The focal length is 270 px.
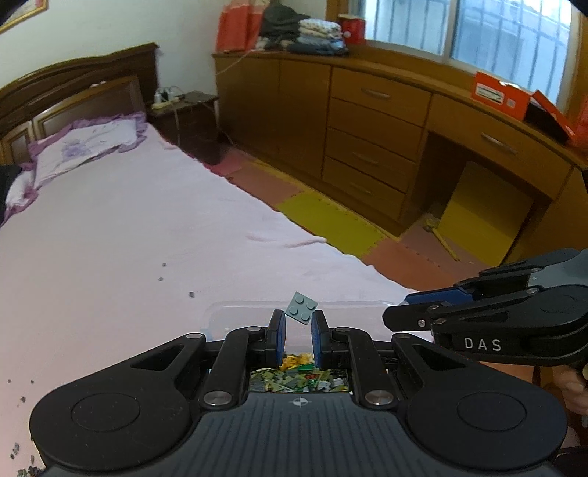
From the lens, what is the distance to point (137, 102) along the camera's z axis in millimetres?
1377

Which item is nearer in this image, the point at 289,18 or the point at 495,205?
the point at 495,205

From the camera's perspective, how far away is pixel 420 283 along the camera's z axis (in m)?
1.22

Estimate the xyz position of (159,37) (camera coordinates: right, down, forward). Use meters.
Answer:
(-0.990, -1.502, 1.286)

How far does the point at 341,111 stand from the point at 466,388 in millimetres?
1405

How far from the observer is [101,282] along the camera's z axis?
1.800 ft

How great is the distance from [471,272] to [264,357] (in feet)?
4.91

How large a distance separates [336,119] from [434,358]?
1.41 metres

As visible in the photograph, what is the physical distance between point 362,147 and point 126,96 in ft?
5.01

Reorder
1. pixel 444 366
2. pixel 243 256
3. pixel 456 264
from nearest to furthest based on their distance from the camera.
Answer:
pixel 444 366
pixel 243 256
pixel 456 264

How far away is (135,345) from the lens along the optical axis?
0.45 meters

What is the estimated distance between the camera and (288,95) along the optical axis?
4.637ft

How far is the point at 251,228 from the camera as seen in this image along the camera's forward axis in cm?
71.1

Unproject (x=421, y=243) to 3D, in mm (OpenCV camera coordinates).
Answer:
(666, -41, 1408)

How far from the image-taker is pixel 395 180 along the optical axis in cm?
123.6

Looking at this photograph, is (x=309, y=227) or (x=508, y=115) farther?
(x=309, y=227)

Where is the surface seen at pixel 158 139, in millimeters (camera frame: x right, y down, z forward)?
(-751, -590, 1225)

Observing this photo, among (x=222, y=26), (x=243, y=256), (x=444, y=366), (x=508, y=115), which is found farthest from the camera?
(x=222, y=26)

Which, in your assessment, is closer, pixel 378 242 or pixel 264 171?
pixel 378 242

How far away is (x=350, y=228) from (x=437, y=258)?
0.50 m

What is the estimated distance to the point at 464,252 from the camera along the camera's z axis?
1367mm

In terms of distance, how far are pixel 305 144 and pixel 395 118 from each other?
626mm

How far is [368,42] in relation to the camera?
1357mm
